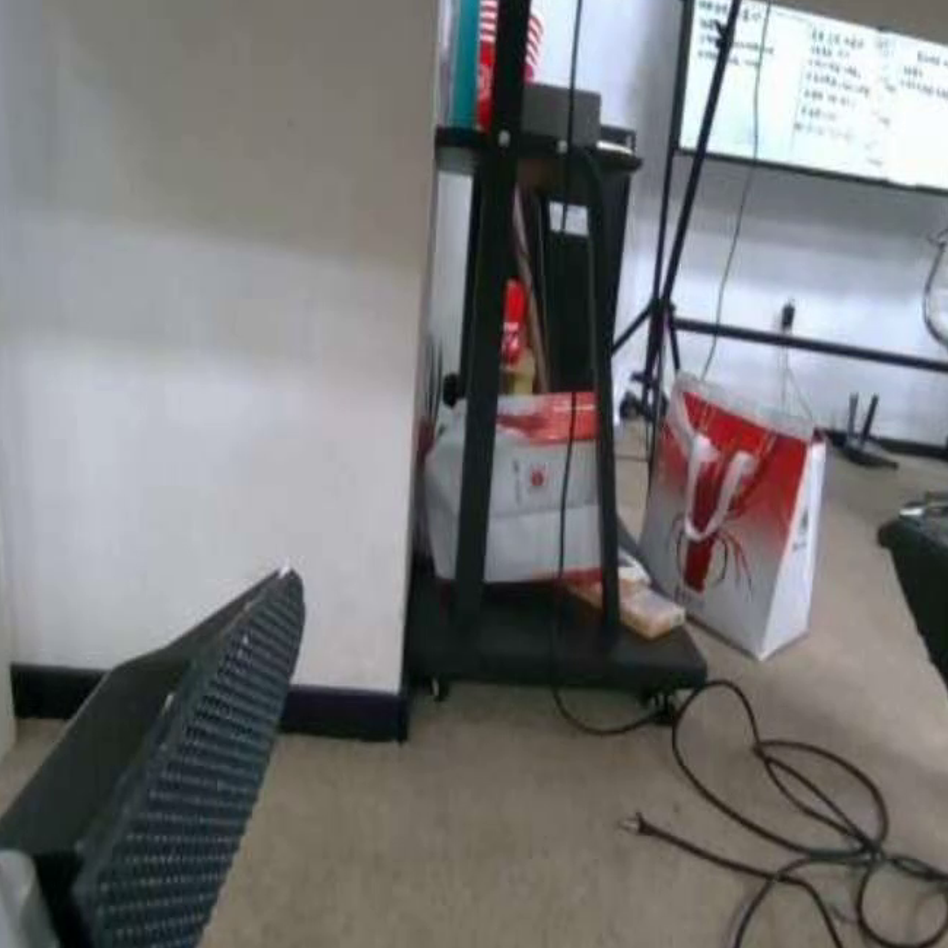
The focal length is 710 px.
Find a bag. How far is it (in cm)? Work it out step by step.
Pixel: (729, 538)
Endpoints: (648, 503), (817, 533)
Size in the image = sqrt((817 - 648)^2 + (533 - 503)^2) = 172 px
Actual size: about 29.8 cm
Distance = focal length * actual size / size in the image = 710 * 29.8 / 172 = 123.0 cm
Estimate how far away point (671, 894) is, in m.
0.724
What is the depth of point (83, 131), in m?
0.686
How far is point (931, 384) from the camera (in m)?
3.020
